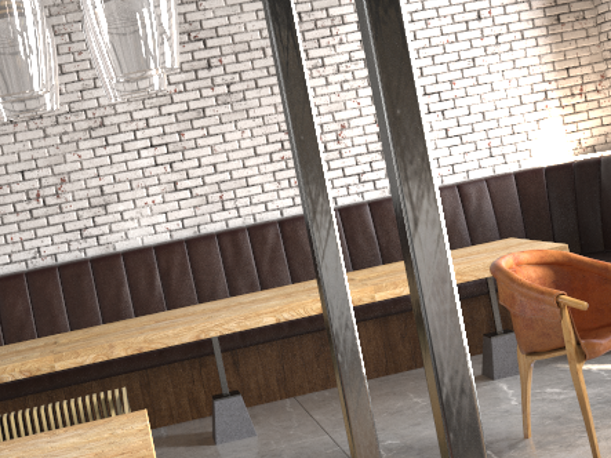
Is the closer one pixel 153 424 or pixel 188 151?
pixel 153 424

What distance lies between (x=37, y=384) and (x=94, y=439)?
12.4 feet

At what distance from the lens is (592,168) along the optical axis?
852 centimetres

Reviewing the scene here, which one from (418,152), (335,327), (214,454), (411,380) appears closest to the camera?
(418,152)

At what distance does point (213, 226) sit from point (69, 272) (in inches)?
45.3

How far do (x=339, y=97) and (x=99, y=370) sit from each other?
273 cm

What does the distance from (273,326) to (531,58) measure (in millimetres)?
3005

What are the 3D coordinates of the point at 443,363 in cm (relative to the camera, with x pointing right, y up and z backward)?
(13, -13, -117)

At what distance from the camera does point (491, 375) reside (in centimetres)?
739

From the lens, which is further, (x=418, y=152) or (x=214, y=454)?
(x=214, y=454)

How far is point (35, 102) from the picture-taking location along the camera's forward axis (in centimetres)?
153

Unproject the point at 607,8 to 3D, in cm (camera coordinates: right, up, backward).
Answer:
(225, 164, -910)

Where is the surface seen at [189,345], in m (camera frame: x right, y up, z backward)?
(-0.75, -0.75, -7.90)

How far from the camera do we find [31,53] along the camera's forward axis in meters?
1.25

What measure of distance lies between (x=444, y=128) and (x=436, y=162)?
0.26 m

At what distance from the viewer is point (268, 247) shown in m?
8.48

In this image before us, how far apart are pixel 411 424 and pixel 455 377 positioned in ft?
18.3

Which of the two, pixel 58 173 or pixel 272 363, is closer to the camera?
pixel 272 363

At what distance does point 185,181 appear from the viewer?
8.87 meters

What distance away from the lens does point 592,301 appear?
5.81 metres

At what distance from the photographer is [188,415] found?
7934 millimetres

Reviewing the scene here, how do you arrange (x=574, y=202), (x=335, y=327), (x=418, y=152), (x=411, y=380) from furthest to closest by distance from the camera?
(x=574, y=202) → (x=411, y=380) → (x=335, y=327) → (x=418, y=152)

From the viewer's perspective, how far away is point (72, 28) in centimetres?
870
